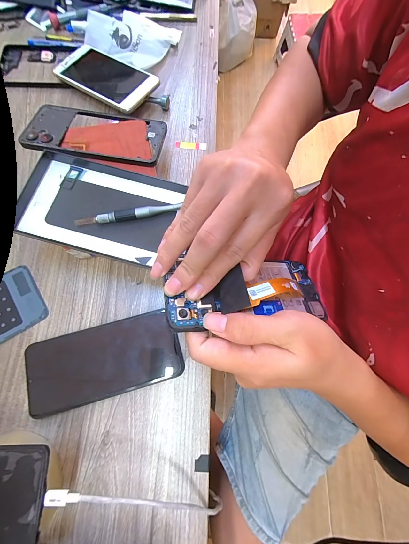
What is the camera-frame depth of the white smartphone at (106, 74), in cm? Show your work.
Opposite edges: (66, 57), (147, 98)
Actual size across the view ≈ 13.4 cm
Apparent size = √((147 − 66)² + (98 − 57)²) = 91 px
Focal length ≈ 240 px
Distance = focal length × actual size / apparent size = 240 × 13.4 / 91 = 35.3 cm
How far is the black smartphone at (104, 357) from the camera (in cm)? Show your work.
Opposite edges: (27, 384), (178, 340)
Actual size across the view ≈ 17.0 cm
Apparent size = √((178 − 27)² + (384 − 340)²) = 157 px
Distance = focal length × actual size / apparent size = 240 × 17.0 / 157 = 26.0 cm
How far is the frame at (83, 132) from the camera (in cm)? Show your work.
Opposite edges: (27, 124), (163, 145)
Actual size across the view ≈ 17.2 cm
Apparent size = √((163 − 27)² + (145 − 124)²) = 138 px
Distance = focal length × actual size / apparent size = 240 × 17.2 / 138 = 29.9 cm
